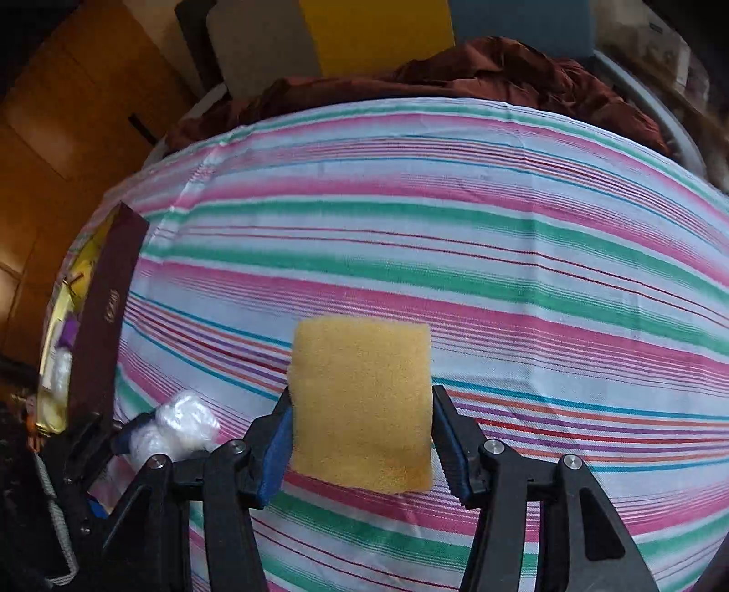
depth reading for the spot at 580,201 - 0.134 m
depth reading for the spot at 439,529 - 0.097 m
depth diff the spot at 230,97 - the spot at 575,343 - 0.562 m
